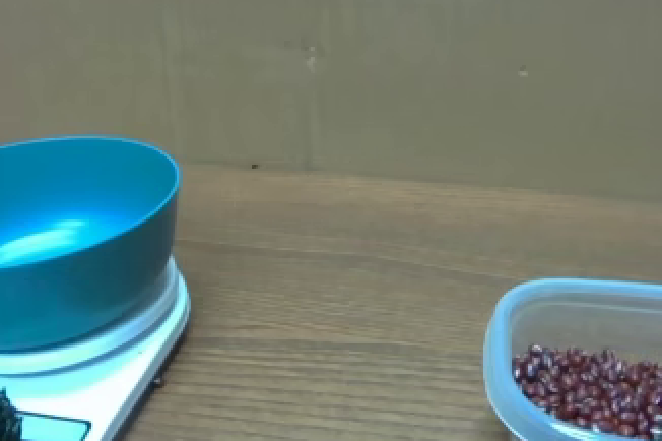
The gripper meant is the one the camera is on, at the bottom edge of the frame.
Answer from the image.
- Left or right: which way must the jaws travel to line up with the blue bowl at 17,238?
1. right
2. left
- 2
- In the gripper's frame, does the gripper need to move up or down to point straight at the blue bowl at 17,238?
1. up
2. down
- 2
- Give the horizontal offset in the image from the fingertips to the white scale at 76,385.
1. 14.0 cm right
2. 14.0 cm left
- 2
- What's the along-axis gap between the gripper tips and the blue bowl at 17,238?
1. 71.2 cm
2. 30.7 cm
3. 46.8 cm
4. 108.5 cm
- 2
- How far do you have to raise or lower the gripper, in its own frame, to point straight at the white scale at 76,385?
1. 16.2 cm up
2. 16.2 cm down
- 2
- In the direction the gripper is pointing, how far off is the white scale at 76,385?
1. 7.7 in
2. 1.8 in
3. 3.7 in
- 1
